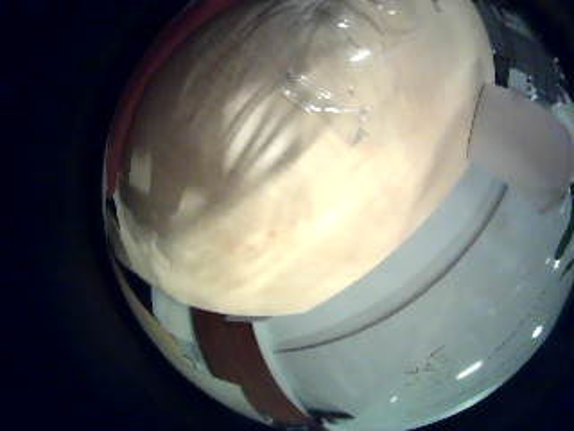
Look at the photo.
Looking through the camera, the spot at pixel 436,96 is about 0.091 m away.
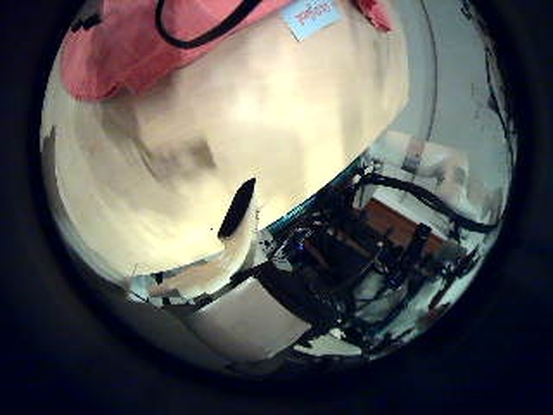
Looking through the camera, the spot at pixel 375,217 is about 1.031 m away.
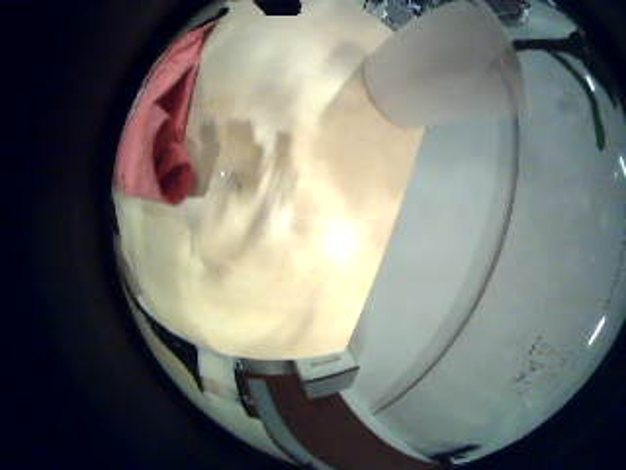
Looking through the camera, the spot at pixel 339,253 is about 0.231 m away.
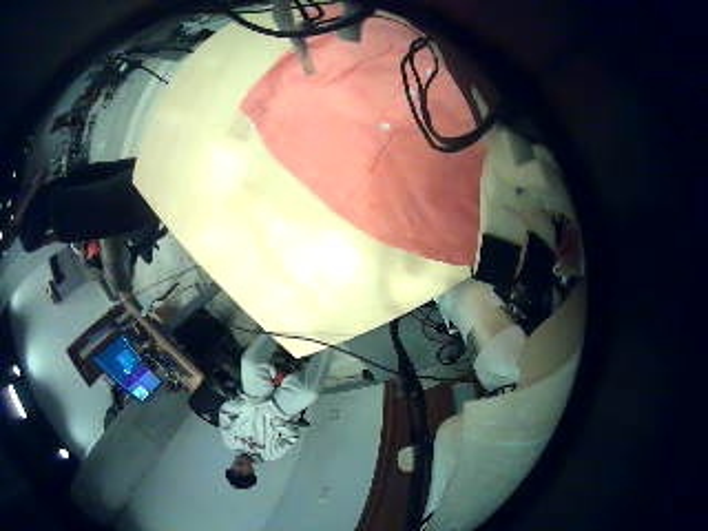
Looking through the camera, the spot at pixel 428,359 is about 0.514 m away.
